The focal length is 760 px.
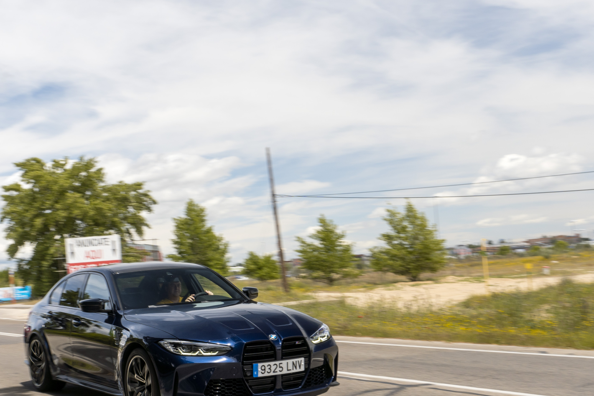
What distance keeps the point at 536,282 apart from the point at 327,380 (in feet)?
118

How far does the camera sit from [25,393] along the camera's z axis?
920 centimetres

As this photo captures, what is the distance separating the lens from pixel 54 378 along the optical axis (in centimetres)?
897

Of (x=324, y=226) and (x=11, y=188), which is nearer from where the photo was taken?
(x=11, y=188)

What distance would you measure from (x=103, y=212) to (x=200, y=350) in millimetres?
48815

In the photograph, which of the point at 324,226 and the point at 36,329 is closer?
the point at 36,329

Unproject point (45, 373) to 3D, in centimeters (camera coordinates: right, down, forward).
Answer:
(-315, 220, 910)

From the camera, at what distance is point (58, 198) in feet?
173

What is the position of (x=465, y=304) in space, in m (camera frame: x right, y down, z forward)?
(4.67, 2.99, 21.69)

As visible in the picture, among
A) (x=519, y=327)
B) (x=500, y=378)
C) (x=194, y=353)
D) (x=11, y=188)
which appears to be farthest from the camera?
(x=11, y=188)

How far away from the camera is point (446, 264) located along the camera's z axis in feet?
216

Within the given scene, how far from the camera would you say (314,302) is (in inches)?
1162

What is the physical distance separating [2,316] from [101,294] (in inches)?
1207

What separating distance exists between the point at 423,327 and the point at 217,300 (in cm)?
962

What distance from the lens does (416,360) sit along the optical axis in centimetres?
1132

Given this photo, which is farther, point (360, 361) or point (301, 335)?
point (360, 361)

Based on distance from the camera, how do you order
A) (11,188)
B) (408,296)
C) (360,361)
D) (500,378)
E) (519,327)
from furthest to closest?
(11,188), (408,296), (519,327), (360,361), (500,378)

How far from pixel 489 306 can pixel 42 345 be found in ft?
45.4

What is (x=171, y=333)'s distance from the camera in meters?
6.74

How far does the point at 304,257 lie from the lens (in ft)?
234

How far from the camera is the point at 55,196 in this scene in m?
52.6

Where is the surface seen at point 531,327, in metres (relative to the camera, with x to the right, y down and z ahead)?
(4.53, 2.53, 15.20)

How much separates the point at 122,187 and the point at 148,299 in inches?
1940
